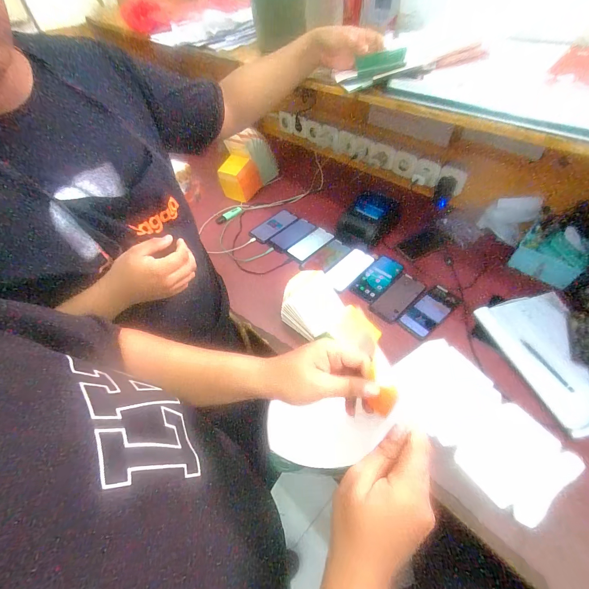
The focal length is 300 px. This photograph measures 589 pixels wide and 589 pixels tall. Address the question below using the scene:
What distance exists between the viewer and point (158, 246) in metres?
0.471

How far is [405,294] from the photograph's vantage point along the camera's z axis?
79.4 centimetres

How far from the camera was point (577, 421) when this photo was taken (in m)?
0.578

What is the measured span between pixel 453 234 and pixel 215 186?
846 millimetres

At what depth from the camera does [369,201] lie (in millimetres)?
955

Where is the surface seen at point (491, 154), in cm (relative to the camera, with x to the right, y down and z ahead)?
(55.9, -39.9, 84.3)

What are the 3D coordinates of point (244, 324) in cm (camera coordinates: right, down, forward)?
(-13.1, 7.9, 77.6)

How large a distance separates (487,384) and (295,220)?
0.727 m

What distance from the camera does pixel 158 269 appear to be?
1.447 ft

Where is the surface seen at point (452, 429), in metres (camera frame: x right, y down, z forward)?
(0.308, 0.263, 0.580)

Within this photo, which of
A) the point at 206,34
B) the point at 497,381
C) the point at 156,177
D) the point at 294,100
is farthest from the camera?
the point at 294,100

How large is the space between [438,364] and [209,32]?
4.036 ft

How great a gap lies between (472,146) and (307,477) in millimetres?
1243

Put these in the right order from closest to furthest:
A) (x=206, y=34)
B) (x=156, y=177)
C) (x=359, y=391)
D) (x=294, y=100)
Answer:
(x=359, y=391)
(x=156, y=177)
(x=206, y=34)
(x=294, y=100)

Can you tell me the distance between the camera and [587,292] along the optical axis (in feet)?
2.355

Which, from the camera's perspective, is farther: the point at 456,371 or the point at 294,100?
the point at 294,100

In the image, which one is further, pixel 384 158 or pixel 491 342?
pixel 384 158

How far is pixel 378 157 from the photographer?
106.9 cm

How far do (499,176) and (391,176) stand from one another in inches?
13.22

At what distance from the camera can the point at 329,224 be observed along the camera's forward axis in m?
0.986

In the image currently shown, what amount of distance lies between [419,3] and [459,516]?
121.0 centimetres

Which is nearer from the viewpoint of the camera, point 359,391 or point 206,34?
point 359,391

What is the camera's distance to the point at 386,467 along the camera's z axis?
26.2 cm
